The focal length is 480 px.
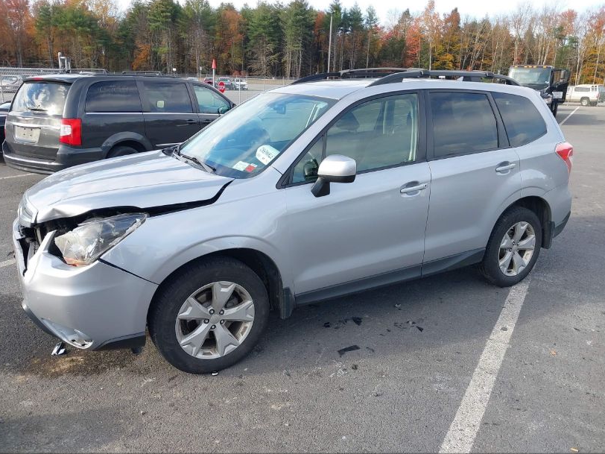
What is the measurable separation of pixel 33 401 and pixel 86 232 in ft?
3.36

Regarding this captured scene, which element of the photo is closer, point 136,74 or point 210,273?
point 210,273

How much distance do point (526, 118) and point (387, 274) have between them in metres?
2.09

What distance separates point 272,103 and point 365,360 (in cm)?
212

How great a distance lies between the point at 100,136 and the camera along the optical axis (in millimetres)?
6859

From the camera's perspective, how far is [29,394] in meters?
2.79

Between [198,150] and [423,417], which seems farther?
[198,150]

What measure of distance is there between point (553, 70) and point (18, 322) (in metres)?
26.3

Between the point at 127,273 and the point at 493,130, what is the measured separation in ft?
10.6

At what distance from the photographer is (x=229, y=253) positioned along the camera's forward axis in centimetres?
299

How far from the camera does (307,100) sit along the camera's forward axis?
365cm

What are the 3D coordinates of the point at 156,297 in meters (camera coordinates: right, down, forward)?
(-0.85, 0.40, 2.78)

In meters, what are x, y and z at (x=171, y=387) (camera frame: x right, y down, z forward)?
(-0.79, 0.97, 2.91)

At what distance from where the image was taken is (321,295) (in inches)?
132

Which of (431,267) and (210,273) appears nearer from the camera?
(210,273)

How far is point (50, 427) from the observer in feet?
8.34

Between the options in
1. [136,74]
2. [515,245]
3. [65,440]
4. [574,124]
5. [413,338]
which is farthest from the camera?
[574,124]

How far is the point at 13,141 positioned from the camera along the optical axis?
7.20 metres

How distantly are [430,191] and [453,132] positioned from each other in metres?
0.62

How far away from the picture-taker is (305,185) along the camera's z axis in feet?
10.3

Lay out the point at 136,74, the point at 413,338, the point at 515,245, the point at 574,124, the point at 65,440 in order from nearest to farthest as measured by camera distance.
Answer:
the point at 65,440 < the point at 413,338 < the point at 515,245 < the point at 136,74 < the point at 574,124

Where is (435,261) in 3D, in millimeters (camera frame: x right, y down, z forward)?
(1064, 275, 3875)

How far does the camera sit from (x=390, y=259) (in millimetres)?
3598
